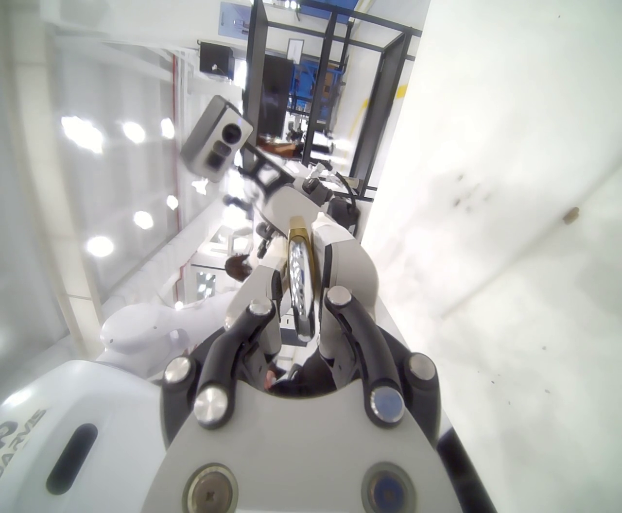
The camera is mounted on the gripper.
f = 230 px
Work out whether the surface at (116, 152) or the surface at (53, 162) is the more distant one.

The surface at (116, 152) sits farther back.

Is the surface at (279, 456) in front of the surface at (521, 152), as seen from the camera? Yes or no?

yes

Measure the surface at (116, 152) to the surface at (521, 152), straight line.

Just about 4.92 m.

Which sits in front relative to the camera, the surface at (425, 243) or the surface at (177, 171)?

The surface at (425, 243) is closer to the camera.

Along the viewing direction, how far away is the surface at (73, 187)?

2.99 m or so.

